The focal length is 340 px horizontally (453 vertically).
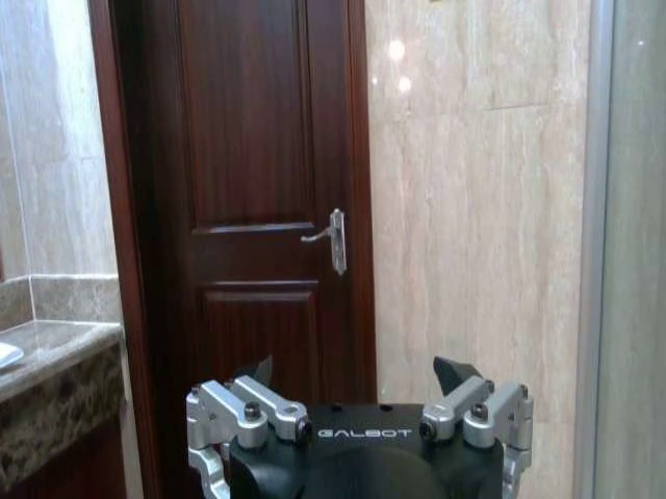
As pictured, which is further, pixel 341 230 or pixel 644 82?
pixel 341 230

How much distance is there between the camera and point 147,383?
1.076 metres

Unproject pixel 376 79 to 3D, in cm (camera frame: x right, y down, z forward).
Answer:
(10.0, -31.6, 82.2)

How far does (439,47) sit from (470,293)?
441 mm

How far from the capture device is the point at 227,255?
107.7 cm

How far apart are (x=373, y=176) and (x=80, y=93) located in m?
0.910

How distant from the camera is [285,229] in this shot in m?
1.022

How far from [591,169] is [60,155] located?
1.449 m

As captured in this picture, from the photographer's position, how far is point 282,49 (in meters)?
0.962

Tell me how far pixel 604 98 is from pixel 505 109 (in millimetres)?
179

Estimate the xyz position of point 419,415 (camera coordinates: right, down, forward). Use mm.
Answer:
(33, 48, 133)

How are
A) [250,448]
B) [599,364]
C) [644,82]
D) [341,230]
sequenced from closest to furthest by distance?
[250,448], [644,82], [599,364], [341,230]

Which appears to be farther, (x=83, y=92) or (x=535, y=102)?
(x=83, y=92)

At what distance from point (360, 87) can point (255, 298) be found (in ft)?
1.874

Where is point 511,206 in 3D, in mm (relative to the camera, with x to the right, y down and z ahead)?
(409, -82, 783)

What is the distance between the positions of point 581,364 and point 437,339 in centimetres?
31.4

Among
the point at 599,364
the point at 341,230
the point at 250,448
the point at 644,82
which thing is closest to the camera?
the point at 250,448

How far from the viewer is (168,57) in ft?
3.419

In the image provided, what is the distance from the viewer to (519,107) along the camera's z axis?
0.757 metres

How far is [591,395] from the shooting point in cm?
74.6

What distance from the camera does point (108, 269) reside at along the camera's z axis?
3.508ft

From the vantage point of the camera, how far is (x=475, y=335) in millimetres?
832

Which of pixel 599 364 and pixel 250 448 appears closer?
pixel 250 448
